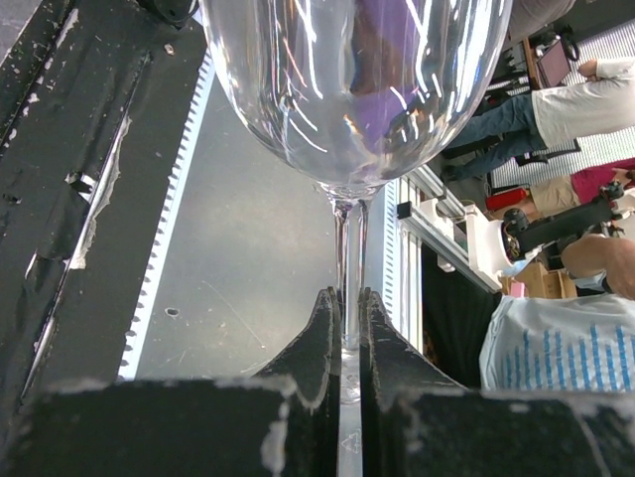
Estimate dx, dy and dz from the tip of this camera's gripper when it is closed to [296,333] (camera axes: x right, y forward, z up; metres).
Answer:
(-0.034, 0.322, -0.084)

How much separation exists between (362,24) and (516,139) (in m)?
2.936

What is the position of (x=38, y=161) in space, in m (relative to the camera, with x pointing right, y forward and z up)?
(-0.194, 0.318, 0.054)

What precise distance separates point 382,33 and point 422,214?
705 mm

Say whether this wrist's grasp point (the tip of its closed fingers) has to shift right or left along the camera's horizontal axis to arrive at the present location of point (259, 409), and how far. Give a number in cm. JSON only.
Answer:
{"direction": "left", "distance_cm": 1.7}

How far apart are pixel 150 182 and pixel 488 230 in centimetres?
74.6

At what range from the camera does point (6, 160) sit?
0.997 ft

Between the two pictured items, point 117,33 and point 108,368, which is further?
point 117,33

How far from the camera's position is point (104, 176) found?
0.349 metres

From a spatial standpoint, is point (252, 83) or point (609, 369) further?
point (609, 369)

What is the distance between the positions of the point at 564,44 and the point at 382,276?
12.124 feet

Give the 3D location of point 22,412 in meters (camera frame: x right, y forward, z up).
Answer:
(-0.177, 0.275, -0.105)

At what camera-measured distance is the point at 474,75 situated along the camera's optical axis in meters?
0.086

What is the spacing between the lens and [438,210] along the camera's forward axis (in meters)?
0.857

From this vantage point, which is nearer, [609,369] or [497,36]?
[497,36]

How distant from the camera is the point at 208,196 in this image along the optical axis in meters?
0.423

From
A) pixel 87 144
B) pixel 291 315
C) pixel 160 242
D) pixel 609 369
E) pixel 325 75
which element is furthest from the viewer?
pixel 609 369

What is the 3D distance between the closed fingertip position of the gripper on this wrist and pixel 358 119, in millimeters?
77

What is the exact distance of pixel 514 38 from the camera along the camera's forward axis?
4.387 feet

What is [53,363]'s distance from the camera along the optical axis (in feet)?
0.964

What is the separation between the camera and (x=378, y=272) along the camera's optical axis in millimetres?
633

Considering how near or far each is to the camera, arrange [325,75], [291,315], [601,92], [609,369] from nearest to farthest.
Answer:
1. [325,75]
2. [291,315]
3. [609,369]
4. [601,92]

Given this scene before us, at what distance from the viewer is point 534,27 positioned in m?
1.293

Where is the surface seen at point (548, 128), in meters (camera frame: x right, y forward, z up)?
(1.371, 2.429, 0.653)

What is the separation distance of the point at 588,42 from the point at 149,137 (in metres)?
4.509

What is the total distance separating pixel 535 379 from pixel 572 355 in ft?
0.299

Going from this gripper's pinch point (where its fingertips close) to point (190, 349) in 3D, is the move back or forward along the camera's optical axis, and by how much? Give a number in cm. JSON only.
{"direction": "forward", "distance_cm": 22.2}
